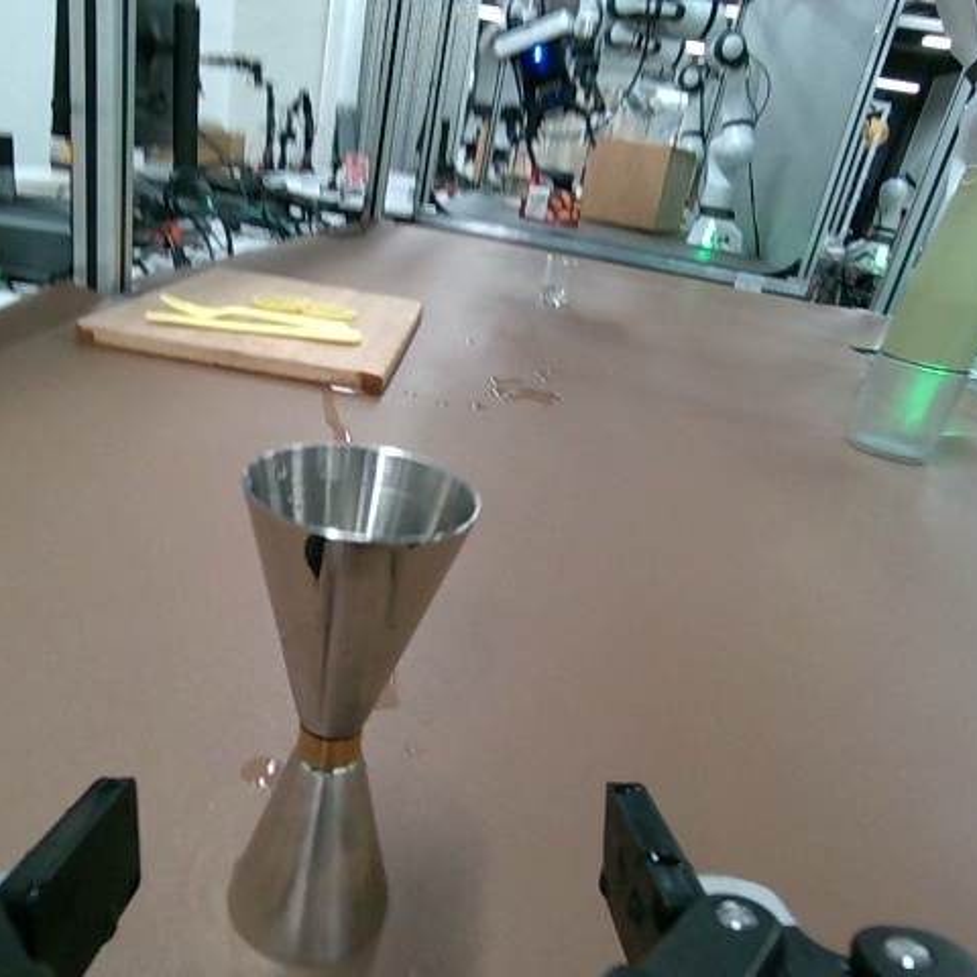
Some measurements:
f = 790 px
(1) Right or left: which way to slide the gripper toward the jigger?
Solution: Left.
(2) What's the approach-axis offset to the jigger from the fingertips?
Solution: About 0.023 m.
